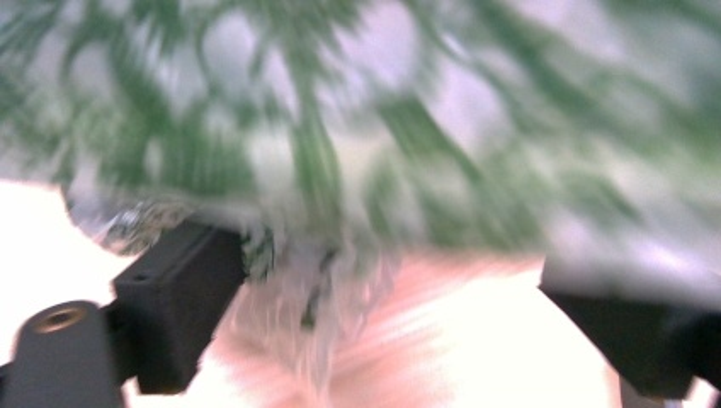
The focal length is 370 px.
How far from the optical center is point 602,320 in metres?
0.074

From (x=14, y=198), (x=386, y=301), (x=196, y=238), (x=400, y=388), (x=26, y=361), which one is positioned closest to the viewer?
(x=26, y=361)

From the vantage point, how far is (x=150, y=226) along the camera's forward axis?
99 millimetres

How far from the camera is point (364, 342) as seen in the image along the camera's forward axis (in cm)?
17.6

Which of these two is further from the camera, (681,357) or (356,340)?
(356,340)

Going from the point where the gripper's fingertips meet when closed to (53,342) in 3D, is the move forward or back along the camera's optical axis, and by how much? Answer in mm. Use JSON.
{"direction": "back", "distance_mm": 58}

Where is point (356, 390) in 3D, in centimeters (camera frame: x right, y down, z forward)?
(-0.2, 8.3, 16.5)

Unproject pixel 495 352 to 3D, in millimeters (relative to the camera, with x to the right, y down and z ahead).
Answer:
(65, 71, 175)

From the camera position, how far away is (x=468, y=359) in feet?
0.569

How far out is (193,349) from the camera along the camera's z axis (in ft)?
0.235

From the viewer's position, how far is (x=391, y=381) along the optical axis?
16.7 centimetres

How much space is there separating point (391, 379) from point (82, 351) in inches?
5.47

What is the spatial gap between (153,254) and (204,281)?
0.011m

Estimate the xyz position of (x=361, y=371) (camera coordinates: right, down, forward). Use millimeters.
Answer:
(1, 77, 169)

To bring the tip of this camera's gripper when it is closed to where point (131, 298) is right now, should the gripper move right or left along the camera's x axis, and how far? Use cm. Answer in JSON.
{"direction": "left", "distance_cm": 4.9}

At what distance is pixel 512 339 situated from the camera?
17.9 cm

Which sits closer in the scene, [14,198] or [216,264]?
[216,264]

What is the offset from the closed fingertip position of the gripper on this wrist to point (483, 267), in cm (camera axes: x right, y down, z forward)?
(5.8, 2.7, 8.7)

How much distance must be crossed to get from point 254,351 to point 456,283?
0.107 m

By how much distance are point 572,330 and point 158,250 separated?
19.0 cm

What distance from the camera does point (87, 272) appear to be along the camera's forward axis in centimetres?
19.2

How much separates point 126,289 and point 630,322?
0.298 feet

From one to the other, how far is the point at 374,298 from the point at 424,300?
0.083 feet

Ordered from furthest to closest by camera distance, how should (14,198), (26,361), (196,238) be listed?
(14,198) > (196,238) > (26,361)

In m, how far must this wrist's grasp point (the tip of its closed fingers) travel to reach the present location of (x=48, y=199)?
0.220

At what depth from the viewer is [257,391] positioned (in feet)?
0.535
